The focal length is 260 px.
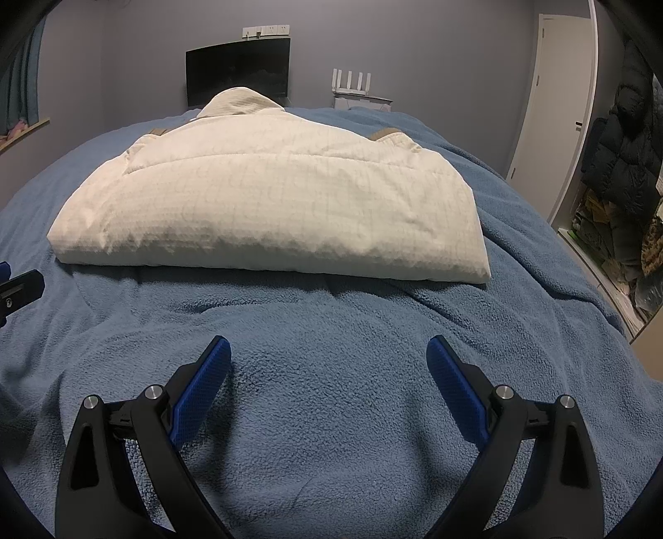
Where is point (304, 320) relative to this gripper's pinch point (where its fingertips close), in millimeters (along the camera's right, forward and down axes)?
(-19, 38, -4)

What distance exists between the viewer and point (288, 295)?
0.650 ft

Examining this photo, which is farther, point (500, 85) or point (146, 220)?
point (500, 85)

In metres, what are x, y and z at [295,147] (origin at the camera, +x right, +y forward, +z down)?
(-0.036, 0.233, -0.124)

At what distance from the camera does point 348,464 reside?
0.097m

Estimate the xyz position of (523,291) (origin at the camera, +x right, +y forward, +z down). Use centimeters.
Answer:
(20.1, 21.2, 2.1)

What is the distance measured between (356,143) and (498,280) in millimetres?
210

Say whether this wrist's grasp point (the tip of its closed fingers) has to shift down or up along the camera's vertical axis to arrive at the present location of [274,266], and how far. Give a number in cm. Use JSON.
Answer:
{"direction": "up", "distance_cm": 4.0}

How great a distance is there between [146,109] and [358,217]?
85.58 inches

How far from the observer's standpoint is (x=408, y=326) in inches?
6.89

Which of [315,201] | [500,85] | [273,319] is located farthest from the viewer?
[500,85]

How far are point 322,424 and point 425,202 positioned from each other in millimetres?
200

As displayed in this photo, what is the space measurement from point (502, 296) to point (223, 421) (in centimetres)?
24.9

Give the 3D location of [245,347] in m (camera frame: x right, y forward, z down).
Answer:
(-0.050, 0.137, 0.044)

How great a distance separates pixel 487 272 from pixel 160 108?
2.179 m

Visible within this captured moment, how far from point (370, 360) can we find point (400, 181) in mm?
167

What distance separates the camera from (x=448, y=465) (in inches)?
3.67

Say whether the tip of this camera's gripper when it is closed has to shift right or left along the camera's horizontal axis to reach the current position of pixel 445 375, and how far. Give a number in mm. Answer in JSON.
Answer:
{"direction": "right", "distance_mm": 46}

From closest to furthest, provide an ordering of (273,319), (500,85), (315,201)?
(273,319)
(315,201)
(500,85)

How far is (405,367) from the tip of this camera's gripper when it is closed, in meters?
0.050

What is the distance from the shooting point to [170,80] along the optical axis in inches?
46.28

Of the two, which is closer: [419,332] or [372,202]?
[419,332]

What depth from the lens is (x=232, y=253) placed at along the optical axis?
192 millimetres

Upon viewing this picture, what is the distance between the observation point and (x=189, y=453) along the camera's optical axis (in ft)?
0.287

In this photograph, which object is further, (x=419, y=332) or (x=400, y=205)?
(x=400, y=205)

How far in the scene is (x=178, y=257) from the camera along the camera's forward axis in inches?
7.37

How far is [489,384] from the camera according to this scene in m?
0.074
